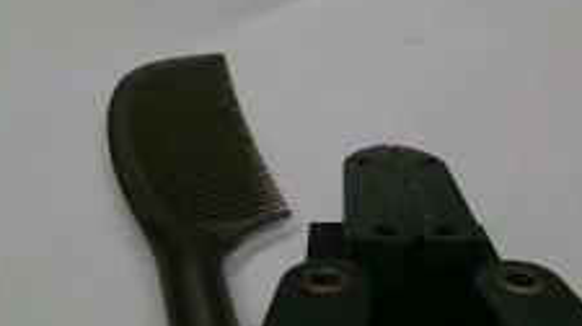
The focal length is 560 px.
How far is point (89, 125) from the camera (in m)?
0.221
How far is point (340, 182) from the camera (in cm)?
20.6
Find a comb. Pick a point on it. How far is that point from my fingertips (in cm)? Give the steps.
Where the fingertips would meet: pixel (402, 204), depth ≈ 11.2 cm
Comb: pixel (200, 192), depth ≈ 19.1 cm
Forward = object depth - fingertip depth = 19.1 - 11.2 = 7.9 cm
Right of the fingertips ≈ -6.1 cm
Down from the fingertips ≈ -0.3 cm
Total distance = √(forward² + right² + down²) = √(7.9² + (-6.1)² + (-0.3)²) = 10.0 cm
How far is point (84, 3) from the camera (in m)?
0.279
